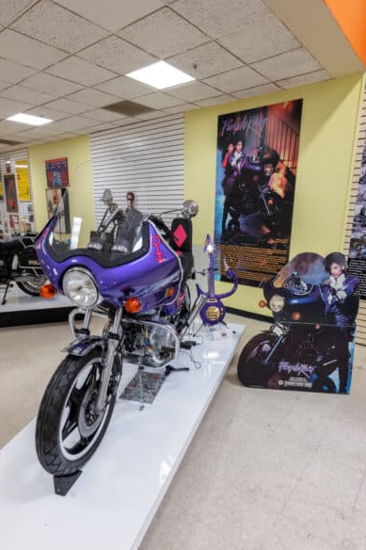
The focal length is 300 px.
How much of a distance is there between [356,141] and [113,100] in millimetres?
3261

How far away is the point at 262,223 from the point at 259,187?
19.6 inches

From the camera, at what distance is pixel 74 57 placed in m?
3.05

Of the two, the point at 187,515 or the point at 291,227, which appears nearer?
the point at 187,515

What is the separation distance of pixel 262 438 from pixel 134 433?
3.13 feet

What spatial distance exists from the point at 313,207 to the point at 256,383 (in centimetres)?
238

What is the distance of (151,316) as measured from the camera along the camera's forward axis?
6.68ft

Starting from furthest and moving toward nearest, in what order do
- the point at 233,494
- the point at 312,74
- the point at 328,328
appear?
1. the point at 312,74
2. the point at 328,328
3. the point at 233,494

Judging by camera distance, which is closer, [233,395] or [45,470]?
[45,470]

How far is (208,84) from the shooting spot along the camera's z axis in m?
3.62

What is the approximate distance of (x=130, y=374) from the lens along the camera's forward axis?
237 centimetres

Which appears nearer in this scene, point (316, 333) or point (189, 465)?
point (189, 465)

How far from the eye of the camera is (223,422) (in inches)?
87.6

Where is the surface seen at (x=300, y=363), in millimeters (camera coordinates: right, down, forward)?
(1015, 768, 2535)

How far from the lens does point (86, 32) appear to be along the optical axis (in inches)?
102

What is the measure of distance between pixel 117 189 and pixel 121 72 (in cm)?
199

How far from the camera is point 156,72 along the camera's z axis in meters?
3.37

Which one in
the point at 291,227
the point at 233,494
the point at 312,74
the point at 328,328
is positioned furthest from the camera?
the point at 291,227

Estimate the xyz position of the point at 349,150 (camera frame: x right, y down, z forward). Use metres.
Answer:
(1.93, -1.45, 3.43)

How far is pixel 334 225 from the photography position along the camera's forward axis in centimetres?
364

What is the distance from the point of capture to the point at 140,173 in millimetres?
5439

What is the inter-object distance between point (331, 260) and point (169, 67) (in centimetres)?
269

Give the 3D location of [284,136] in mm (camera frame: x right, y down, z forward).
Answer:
(1317, -1796, 3836)
